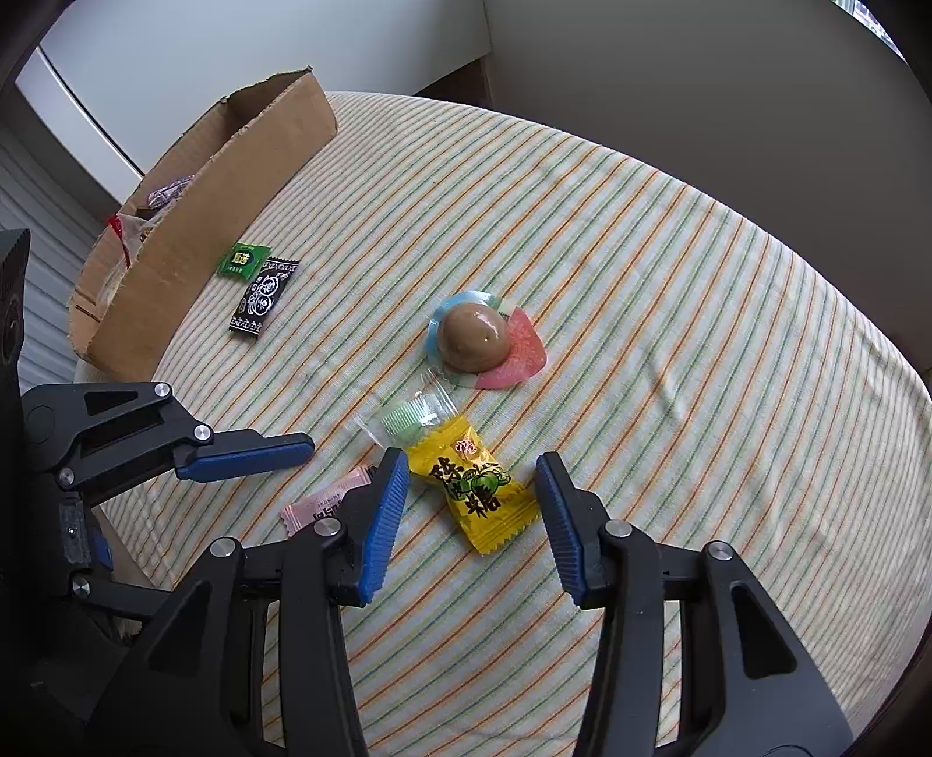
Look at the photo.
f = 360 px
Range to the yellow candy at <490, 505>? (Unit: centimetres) The depth is 11.3 centimetres.
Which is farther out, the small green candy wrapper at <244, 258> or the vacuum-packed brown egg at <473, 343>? It's the small green candy wrapper.
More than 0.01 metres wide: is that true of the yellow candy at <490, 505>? yep
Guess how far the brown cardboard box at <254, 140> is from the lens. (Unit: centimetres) I'd estimate 16.4 centimetres.
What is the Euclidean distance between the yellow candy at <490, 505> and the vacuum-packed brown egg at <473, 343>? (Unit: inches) 2.2 inches or so.
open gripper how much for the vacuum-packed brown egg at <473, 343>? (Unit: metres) Something like 0.026 metres.
